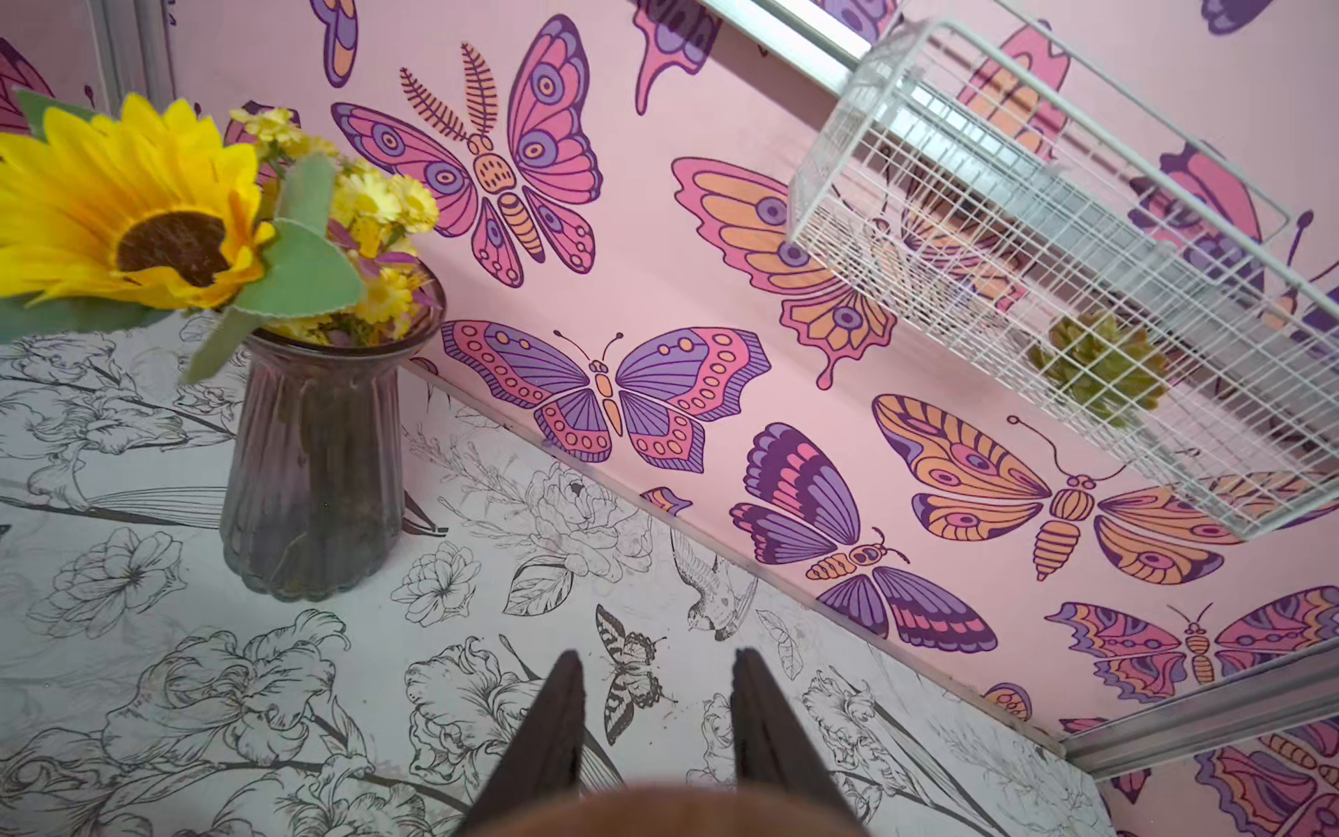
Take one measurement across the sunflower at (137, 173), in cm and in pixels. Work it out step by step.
Real size ≈ 6.3 cm
Edges: (137, 95), (137, 302)
Size in pixels = 302 − 95 = 207 px
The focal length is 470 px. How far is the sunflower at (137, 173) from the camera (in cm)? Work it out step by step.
Distance from the camera = focal length × real size ÷ size in pixels = 470 × 6.3 ÷ 207 = 14.3 cm
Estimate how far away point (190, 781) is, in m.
0.240
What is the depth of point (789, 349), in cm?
42.4
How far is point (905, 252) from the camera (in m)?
0.363
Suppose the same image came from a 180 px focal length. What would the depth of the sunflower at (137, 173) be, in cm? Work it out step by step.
Distance from the camera = focal length × real size ÷ size in pixels = 180 × 6.3 ÷ 207 = 5.5 cm
